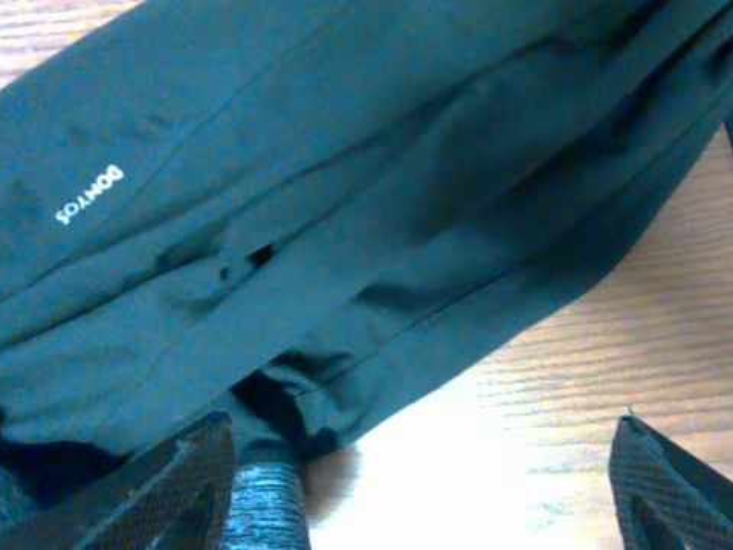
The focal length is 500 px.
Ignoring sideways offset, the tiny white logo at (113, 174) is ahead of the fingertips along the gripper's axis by 0.164 metres.
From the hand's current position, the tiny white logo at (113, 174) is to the left.
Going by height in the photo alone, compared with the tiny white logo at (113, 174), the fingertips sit lower.
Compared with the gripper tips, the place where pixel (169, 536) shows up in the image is lower.
